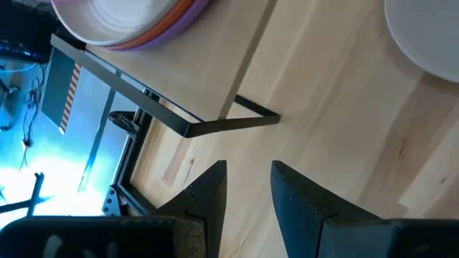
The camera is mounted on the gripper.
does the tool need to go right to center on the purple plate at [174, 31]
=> No.
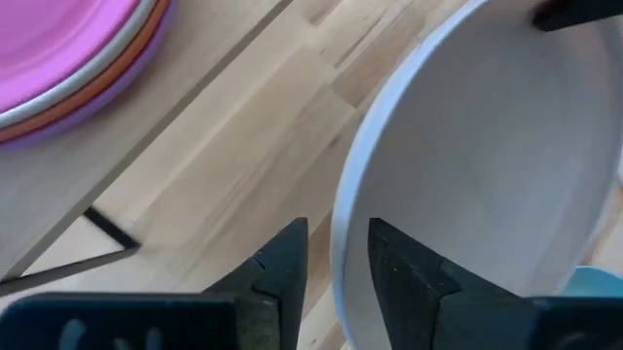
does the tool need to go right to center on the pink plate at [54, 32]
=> No.
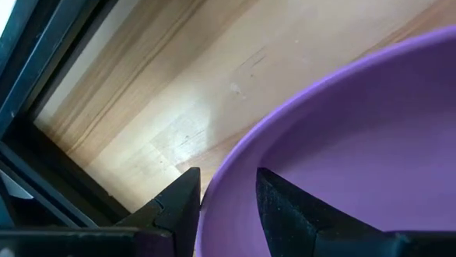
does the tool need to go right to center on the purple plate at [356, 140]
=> Yes.
